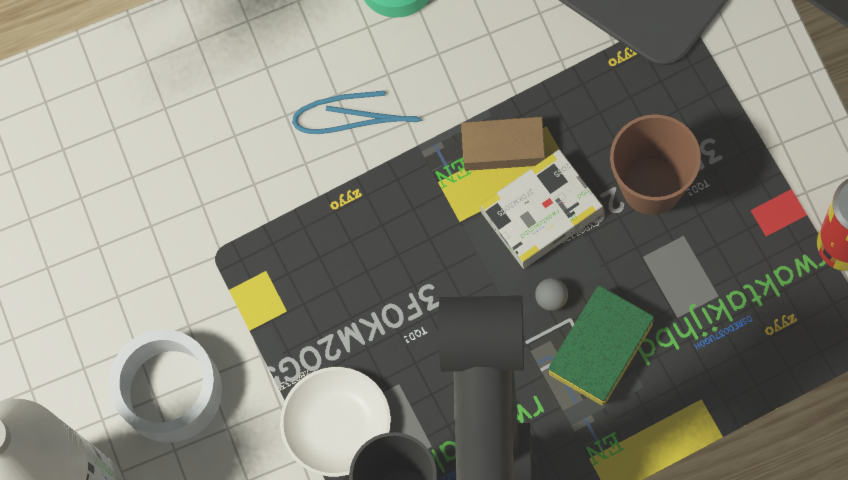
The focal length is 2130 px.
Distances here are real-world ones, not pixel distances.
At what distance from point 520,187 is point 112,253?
38.9 cm

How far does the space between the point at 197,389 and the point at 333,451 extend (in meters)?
0.141

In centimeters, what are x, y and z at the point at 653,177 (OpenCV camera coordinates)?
(21.3, -5.8, 197.5)

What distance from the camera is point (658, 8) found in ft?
6.605

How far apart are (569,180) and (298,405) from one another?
0.323 meters

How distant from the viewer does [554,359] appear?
1911mm

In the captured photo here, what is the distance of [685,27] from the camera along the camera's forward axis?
2.006 m

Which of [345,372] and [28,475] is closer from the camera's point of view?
[28,475]

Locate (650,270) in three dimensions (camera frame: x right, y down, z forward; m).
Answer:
(0.208, 0.028, 1.956)

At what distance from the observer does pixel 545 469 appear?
1.913 m

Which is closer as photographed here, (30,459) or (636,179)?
(30,459)

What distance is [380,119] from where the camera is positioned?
2.010 m

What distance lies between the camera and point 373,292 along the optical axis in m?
1.969

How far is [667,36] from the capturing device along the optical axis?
6.579 feet

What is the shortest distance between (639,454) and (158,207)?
50.7cm

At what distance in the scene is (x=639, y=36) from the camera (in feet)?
6.585

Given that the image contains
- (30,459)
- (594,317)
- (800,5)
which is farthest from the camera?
(800,5)
